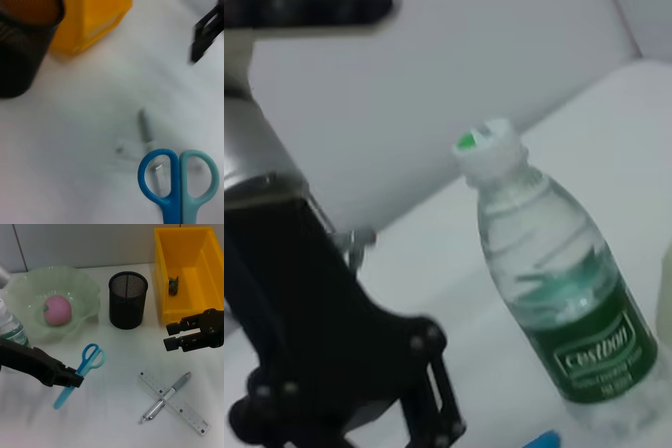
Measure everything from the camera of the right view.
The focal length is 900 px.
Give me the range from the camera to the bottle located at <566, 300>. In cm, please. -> 43.3 cm
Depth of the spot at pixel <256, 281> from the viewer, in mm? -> 346 mm
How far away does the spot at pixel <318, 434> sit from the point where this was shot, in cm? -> 34.5 cm
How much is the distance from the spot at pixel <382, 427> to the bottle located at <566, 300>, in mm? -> 217 mm
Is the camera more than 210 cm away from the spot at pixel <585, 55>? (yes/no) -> no
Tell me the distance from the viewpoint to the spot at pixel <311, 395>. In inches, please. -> 13.3 in
